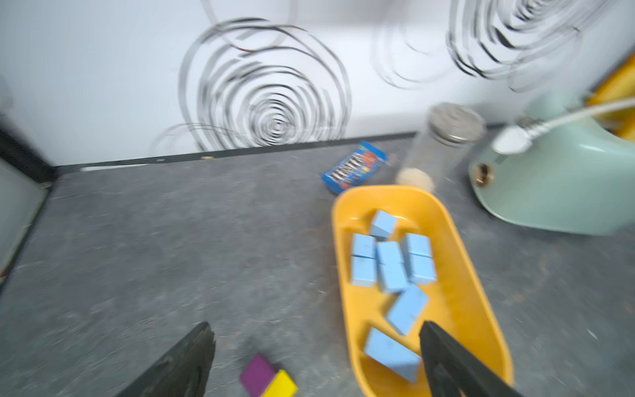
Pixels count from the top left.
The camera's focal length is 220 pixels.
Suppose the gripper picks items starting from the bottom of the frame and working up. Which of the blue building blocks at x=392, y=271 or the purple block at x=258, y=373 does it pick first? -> the purple block
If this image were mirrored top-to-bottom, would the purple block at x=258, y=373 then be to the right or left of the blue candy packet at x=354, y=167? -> left
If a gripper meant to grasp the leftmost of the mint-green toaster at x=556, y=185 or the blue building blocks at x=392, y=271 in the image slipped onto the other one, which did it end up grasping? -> the mint-green toaster
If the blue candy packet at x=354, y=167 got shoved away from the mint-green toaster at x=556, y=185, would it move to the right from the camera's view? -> no
